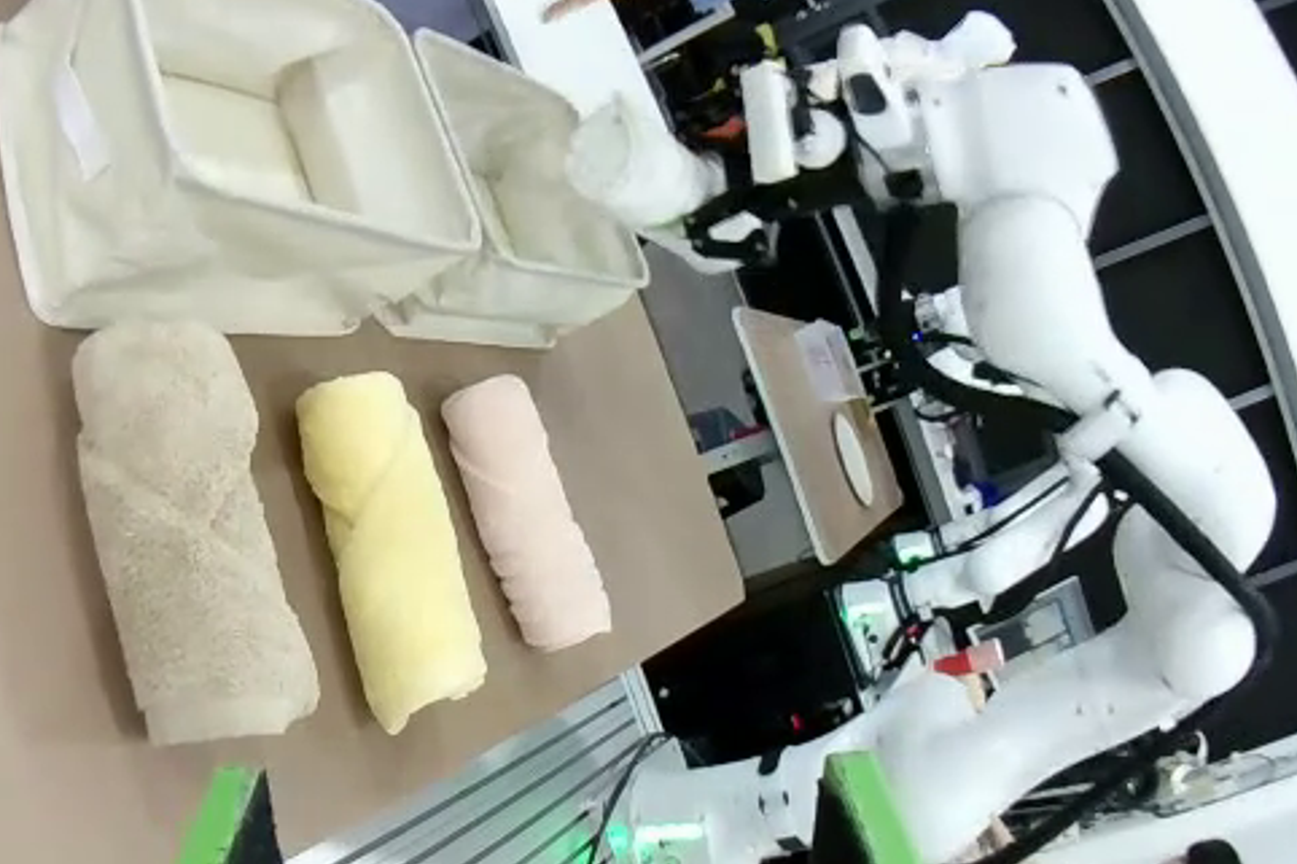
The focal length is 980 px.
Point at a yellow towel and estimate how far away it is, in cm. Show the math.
Position in the image: (364, 450)
Opposite edges: (347, 379), (433, 701)
Span in pixels = √((433 - 347)² + (701 - 379)²) = 333 px
Physical span ≈ 20.3 cm
Distance from the camera = focal length · physical span / span in pixels = 980 · 20.3 / 333 = 59.7 cm
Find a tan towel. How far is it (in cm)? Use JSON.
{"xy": [216, 647], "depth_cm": 42.1}
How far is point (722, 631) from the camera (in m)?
2.08
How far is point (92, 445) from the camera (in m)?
0.45
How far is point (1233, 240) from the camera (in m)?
3.40
